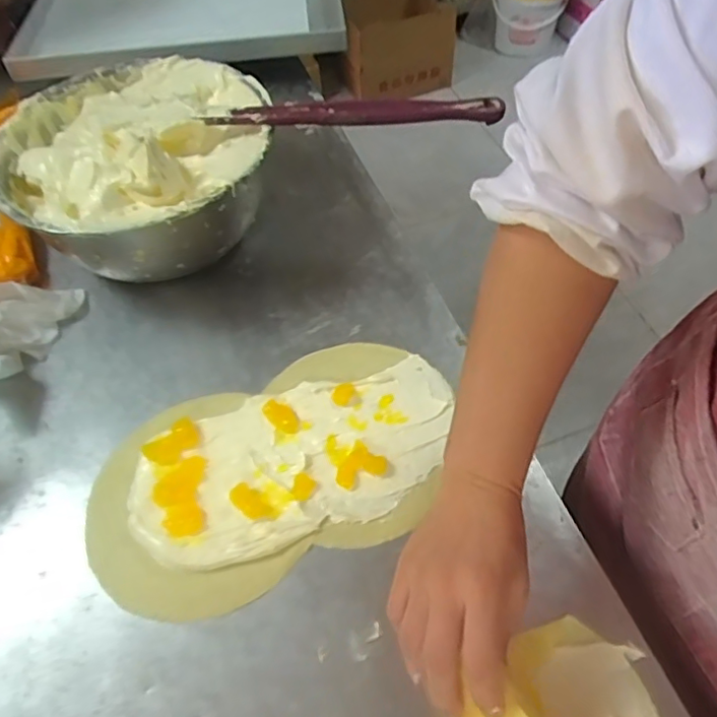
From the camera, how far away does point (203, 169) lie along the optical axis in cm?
52.7

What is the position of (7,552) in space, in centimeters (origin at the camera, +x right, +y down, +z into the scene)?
(-25.6, 14.2, 43.9)

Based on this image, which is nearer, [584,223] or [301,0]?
[584,223]

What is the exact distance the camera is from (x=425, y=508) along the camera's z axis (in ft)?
1.475

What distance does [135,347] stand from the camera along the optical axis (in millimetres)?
549

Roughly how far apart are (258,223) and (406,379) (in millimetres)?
242

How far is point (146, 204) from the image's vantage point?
1.623ft

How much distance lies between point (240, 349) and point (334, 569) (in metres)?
0.217

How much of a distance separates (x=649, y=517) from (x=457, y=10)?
199.1 cm

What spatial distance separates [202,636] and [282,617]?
0.055 meters

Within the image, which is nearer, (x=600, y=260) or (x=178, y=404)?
(x=600, y=260)

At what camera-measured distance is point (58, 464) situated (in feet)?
1.579

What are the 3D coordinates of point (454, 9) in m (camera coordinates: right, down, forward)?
(0.318, -1.153, 1.965)

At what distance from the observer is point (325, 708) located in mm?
377

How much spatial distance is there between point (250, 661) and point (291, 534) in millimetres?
86

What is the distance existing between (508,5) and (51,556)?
202.0 centimetres

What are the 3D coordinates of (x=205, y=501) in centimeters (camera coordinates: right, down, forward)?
(-11.5, 10.8, 45.3)

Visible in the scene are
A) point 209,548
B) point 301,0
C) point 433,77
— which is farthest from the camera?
point 433,77

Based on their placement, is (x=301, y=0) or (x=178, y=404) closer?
(x=178, y=404)

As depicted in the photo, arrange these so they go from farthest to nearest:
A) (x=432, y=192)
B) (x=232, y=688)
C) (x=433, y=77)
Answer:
(x=433, y=77), (x=432, y=192), (x=232, y=688)

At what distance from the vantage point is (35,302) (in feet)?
1.805

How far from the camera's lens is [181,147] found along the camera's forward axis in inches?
23.06

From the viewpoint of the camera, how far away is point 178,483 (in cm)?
45.9
